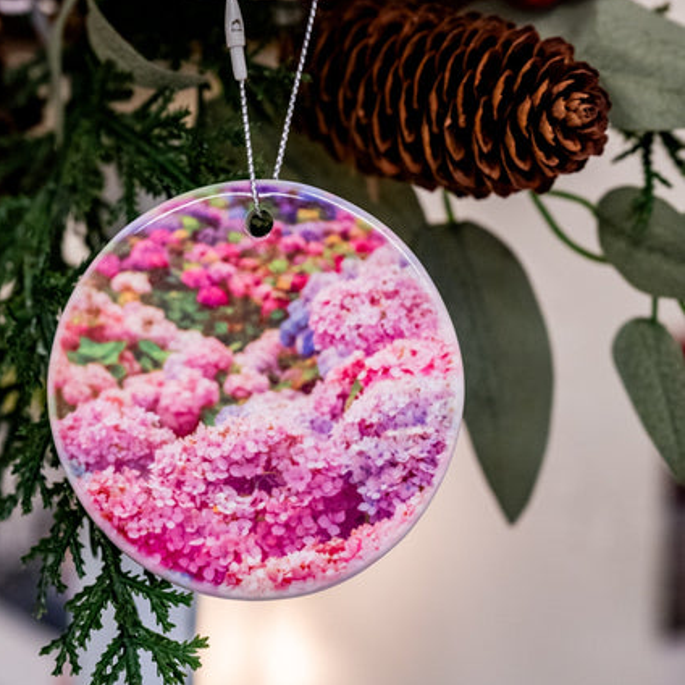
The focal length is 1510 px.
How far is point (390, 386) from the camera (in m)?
0.268
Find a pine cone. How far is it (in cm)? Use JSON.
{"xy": [451, 97], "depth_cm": 27.2}
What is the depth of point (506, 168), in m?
0.268
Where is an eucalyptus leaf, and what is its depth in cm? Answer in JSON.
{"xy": [495, 356], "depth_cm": 31.1}
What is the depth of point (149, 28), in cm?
32.2
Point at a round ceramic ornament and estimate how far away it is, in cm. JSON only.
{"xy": [256, 391], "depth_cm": 26.6}
